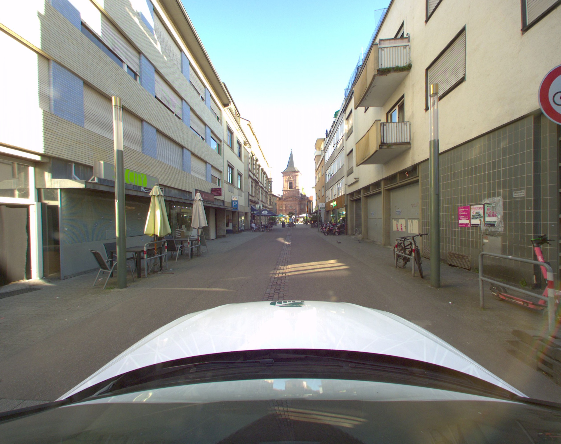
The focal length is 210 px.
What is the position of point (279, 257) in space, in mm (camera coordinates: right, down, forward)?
(-199, 1554, 8917)

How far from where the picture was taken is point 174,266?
7192 mm

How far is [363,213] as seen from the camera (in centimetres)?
1532

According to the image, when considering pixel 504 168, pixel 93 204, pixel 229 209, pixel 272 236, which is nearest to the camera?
pixel 504 168

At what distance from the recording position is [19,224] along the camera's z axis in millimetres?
5391

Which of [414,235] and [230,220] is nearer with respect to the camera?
[414,235]

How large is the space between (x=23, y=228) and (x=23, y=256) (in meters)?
0.71

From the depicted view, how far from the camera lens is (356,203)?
18.3m

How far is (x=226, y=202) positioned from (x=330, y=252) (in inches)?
526

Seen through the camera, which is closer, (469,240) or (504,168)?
(504,168)

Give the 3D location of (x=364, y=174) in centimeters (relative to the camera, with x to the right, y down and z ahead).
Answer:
(550, -316, 1449)

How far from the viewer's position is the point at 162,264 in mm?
6616

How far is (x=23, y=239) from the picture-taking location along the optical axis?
17.9 ft

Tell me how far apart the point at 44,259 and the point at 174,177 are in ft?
21.2

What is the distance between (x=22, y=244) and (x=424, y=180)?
1257 cm

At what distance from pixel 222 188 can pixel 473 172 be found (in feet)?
56.0

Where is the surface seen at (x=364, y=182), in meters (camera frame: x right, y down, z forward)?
(5.52, -2.61, 14.45)

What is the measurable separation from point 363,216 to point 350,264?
9135mm

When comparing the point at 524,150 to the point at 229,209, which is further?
the point at 229,209

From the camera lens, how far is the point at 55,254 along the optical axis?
570 cm

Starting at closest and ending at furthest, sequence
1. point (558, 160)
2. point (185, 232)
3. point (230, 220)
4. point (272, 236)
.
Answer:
1. point (558, 160)
2. point (185, 232)
3. point (272, 236)
4. point (230, 220)

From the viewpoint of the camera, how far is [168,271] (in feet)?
21.3

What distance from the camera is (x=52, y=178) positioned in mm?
5504
